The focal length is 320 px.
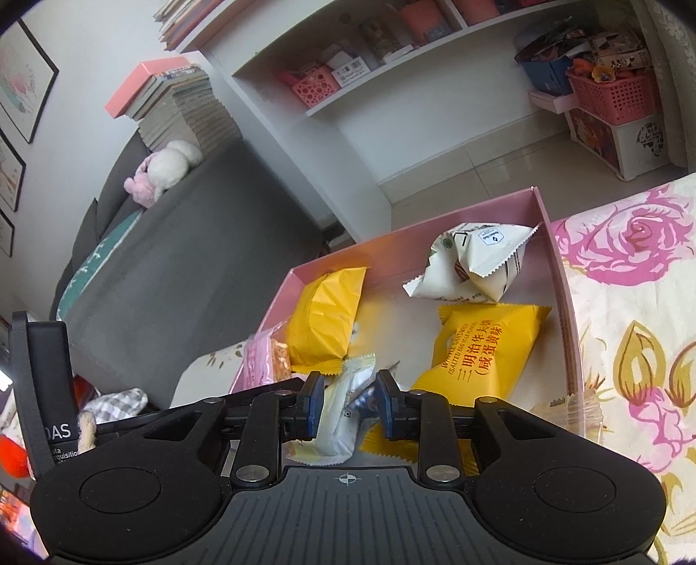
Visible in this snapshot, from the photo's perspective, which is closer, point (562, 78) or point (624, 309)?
point (624, 309)

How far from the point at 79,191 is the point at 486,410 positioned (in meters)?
1.733

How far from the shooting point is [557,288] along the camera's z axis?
0.171 m

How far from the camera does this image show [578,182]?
654mm

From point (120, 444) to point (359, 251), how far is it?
25.6cm

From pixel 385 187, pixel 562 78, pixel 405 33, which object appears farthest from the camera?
pixel 385 187

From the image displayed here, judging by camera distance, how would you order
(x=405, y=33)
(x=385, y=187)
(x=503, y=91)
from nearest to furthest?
(x=405, y=33), (x=503, y=91), (x=385, y=187)

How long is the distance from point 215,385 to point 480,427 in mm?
353

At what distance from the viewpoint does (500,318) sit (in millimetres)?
156

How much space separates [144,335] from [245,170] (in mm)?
585

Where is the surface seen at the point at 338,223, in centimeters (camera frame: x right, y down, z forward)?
(-3.6, -27.5, 113.2)

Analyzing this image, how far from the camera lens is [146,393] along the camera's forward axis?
46.5cm

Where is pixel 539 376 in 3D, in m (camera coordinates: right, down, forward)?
(0.108, 0.043, 0.158)

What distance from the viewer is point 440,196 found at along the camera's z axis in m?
0.982

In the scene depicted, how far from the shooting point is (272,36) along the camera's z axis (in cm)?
44.2

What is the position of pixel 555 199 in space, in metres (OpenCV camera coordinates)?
(0.524, -0.257, 0.672)

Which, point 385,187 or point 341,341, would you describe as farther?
point 385,187

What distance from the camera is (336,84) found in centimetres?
72.8

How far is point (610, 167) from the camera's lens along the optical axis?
598 mm

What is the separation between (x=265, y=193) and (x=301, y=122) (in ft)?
0.916

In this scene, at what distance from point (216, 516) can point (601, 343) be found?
0.645 ft

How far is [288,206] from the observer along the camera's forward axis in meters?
1.011
